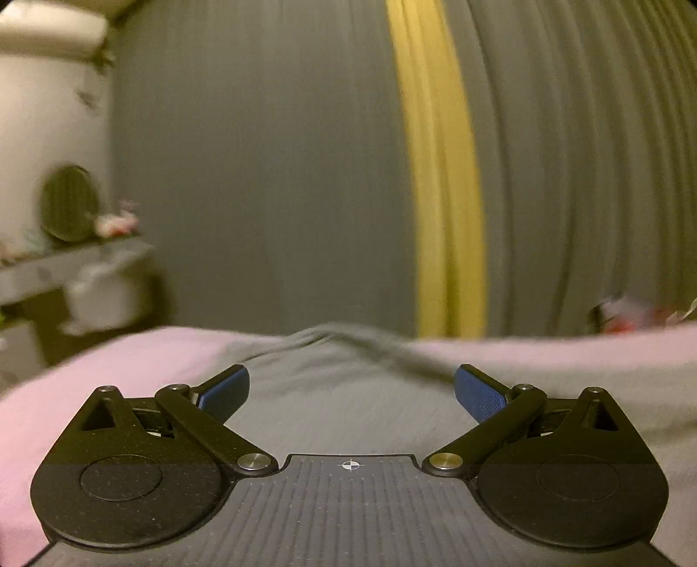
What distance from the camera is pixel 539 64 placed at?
2.731 feet

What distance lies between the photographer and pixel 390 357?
378mm

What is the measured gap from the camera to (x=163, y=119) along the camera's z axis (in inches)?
51.92

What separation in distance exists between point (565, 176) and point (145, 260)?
1790 millimetres

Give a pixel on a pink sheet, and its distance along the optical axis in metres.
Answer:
[87, 379], 0.397 metres

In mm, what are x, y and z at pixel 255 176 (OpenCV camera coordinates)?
(-390, -487, 1239)

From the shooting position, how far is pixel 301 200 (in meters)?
1.210

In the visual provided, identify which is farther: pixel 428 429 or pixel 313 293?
pixel 313 293

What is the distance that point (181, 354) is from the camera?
490mm

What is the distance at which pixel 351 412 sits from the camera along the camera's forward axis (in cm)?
28.5

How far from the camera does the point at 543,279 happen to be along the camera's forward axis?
1056mm

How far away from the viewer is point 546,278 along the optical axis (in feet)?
3.452

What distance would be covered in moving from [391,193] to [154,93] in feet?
4.786

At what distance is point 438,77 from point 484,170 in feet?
1.294

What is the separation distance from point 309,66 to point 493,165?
0.806 m

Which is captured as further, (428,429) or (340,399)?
(340,399)

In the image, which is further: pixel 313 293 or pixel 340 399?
pixel 313 293

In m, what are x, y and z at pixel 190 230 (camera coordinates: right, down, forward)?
(-0.767, -0.309, 1.411)
